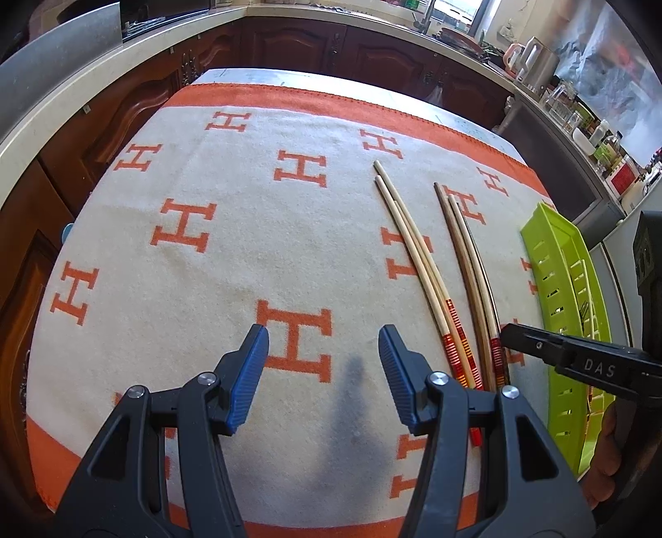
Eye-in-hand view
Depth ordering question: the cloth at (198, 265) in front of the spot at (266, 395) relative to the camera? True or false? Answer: False.
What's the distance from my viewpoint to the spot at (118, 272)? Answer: 0.136 metres.
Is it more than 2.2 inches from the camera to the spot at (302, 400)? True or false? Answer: True.
